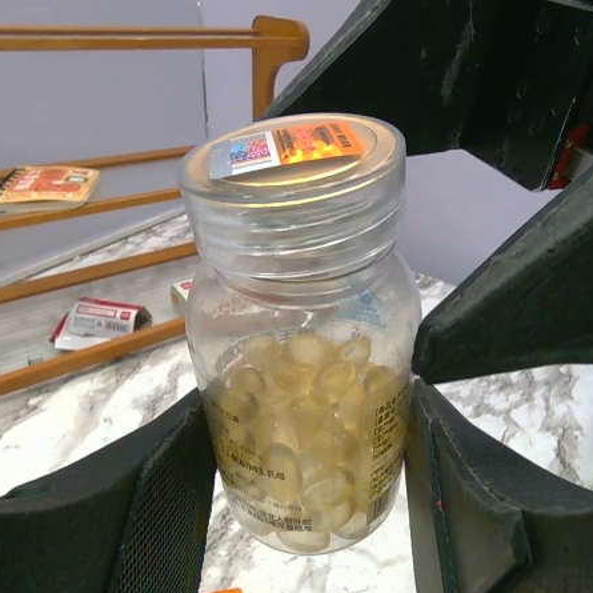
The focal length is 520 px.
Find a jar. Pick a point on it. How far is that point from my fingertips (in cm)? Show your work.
Where the fingertips would meet: at (314, 392), depth ~ 14.9 cm
Jar: at (303, 307), depth ~ 9.0 cm
Ahead = object depth - fingertip depth = 9.0 - 14.9 = -5.9 cm
Right of the fingertips ~ 0.1 cm
Down from the fingertips ~ -2.2 cm
Total distance = sqrt(ahead**2 + right**2 + down**2) = sqrt((-5.9)**2 + 0.1**2 + (-2.2)**2) = 6.3 cm
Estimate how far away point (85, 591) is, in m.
0.065
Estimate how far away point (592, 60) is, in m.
0.133
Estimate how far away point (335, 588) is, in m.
0.366
